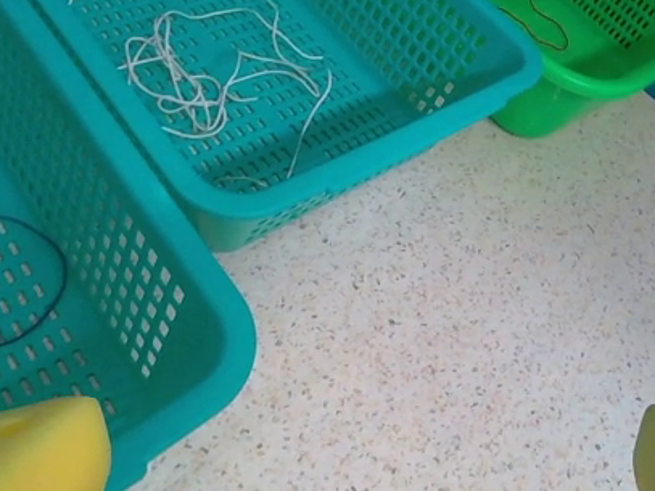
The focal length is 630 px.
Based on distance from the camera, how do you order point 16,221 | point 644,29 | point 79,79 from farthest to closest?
point 644,29, point 16,221, point 79,79

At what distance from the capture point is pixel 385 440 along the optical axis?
34.8cm

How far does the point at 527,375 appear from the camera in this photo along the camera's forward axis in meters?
0.39

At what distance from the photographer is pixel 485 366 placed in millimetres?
386

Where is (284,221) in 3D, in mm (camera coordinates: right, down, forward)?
(-26, -15, 383)

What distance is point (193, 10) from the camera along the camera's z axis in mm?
486

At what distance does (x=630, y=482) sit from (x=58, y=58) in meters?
0.39

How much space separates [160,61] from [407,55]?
0.18m

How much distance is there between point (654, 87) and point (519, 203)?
0.865ft

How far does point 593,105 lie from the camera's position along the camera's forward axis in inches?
17.85

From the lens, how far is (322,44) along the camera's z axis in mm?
500

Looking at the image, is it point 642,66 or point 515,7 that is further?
point 515,7

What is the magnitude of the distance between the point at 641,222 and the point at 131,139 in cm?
39.5

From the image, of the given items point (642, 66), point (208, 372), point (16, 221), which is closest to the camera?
point (208, 372)

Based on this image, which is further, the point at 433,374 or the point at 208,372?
the point at 433,374

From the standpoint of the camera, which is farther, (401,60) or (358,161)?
(401,60)

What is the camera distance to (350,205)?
42.8cm

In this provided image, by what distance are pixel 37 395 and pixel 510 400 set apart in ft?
0.85

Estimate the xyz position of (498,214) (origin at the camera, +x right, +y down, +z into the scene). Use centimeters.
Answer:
(12.6, -2.3, 45.4)

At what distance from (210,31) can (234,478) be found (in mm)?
324

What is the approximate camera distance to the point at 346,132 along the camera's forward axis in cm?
45.5

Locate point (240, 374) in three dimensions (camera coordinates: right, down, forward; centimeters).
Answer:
(-3.2, 4.8, 24.1)

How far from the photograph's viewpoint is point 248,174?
416mm
